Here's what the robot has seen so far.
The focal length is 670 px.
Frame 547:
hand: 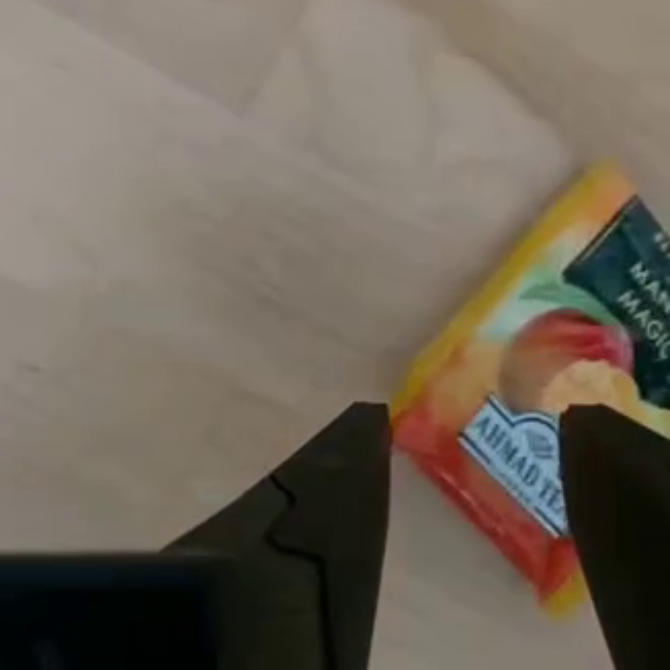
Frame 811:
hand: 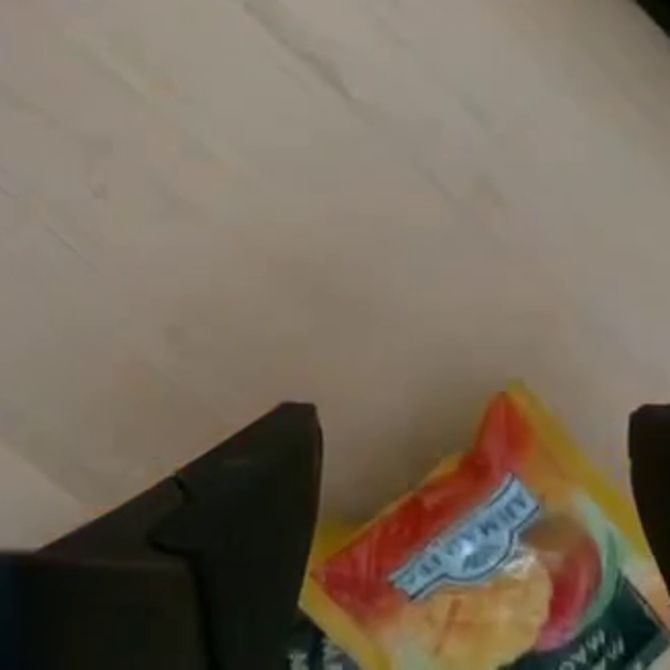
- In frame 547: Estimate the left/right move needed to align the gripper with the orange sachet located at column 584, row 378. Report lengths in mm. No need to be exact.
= right: 24
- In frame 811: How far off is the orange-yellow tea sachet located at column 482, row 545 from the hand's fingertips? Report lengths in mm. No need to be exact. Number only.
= 31
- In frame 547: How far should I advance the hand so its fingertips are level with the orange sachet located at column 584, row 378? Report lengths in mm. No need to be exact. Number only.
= 21
